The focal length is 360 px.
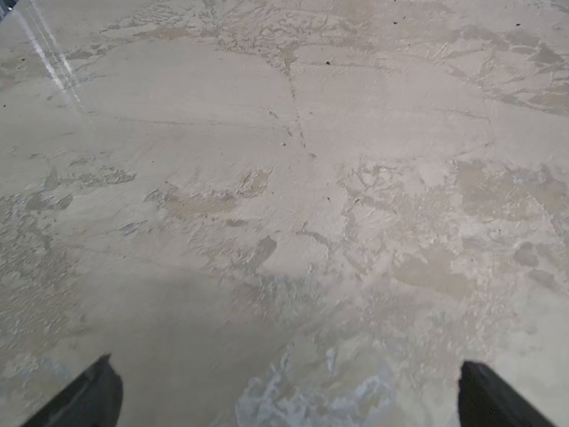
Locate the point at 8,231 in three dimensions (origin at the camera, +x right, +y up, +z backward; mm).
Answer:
(-151, -8, -200)

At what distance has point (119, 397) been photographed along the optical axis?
101 mm

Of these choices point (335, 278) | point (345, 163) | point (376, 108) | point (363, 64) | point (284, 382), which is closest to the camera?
point (284, 382)

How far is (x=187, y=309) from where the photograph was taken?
17.6 centimetres

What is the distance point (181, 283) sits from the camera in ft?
0.598

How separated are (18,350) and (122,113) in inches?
5.71

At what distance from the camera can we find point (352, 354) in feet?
0.536

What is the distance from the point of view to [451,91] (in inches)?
9.88

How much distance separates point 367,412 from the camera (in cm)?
15.2

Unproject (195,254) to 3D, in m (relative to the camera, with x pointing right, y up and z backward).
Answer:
(-0.046, -0.019, -0.190)

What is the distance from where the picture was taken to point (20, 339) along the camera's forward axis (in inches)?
6.73

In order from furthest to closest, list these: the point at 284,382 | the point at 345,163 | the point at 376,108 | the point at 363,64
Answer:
the point at 363,64 > the point at 376,108 > the point at 345,163 > the point at 284,382

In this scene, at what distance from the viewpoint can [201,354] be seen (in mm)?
165

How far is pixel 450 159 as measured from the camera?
21.9cm

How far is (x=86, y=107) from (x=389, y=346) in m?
0.242

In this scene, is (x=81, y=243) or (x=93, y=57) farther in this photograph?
(x=93, y=57)

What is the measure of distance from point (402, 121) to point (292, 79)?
87mm

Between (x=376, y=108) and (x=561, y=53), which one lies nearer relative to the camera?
(x=376, y=108)

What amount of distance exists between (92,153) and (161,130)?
4.4 cm

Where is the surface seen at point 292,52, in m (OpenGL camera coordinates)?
(0.006, 0.122, -0.277)

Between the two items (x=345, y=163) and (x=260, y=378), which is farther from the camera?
(x=345, y=163)

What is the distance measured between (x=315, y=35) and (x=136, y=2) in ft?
0.566
